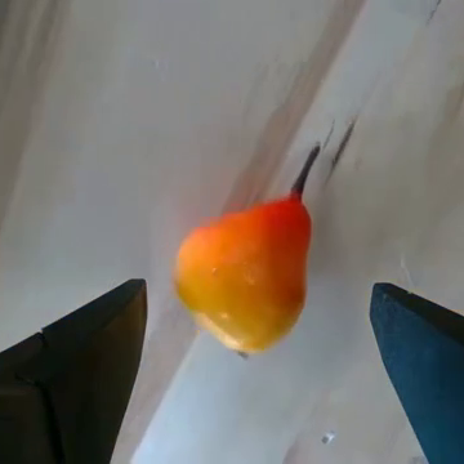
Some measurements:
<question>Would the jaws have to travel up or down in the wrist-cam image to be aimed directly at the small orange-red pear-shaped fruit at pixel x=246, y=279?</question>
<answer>up</answer>
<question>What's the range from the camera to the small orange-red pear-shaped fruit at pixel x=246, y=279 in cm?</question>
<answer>8.7</answer>
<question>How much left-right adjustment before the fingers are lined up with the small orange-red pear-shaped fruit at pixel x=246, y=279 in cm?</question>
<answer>left: 0.5</answer>
